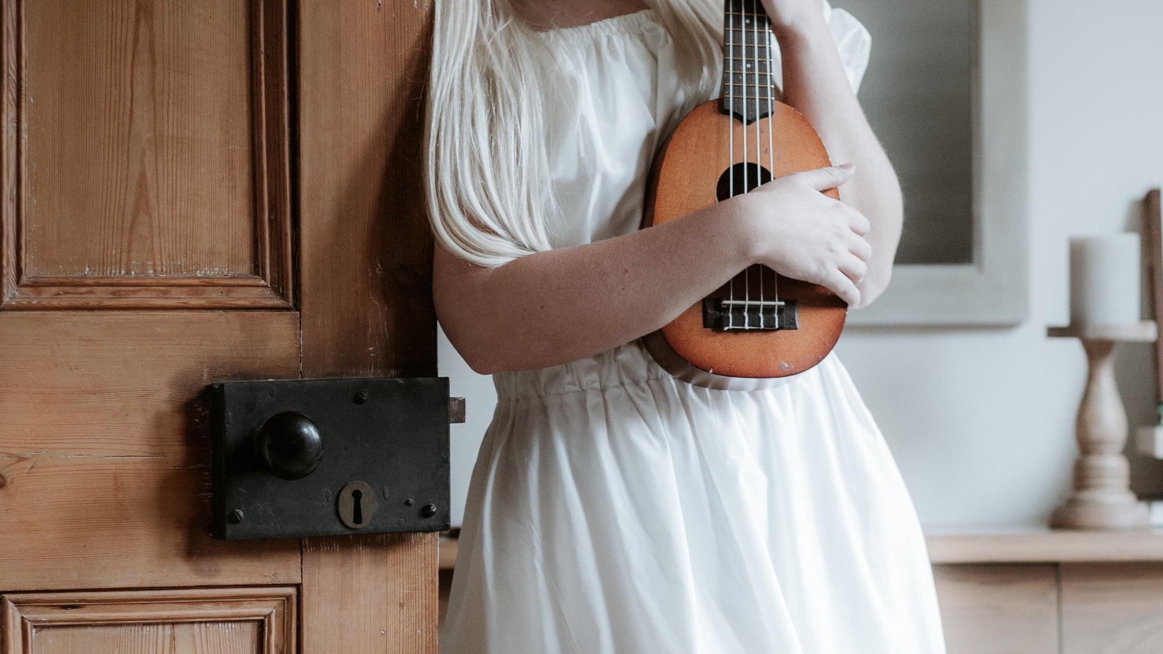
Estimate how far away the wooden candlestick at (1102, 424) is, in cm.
322.5
